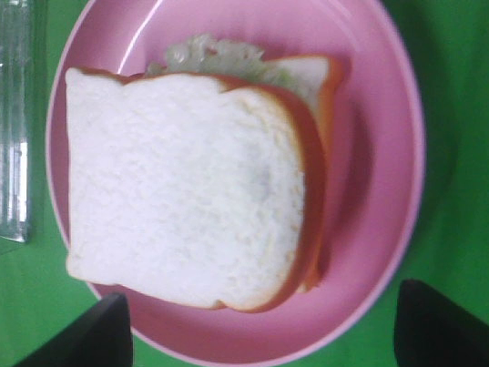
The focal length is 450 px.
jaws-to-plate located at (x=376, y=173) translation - right by 5.7 cm, up by 1.1 cm, forward by 9.5 cm
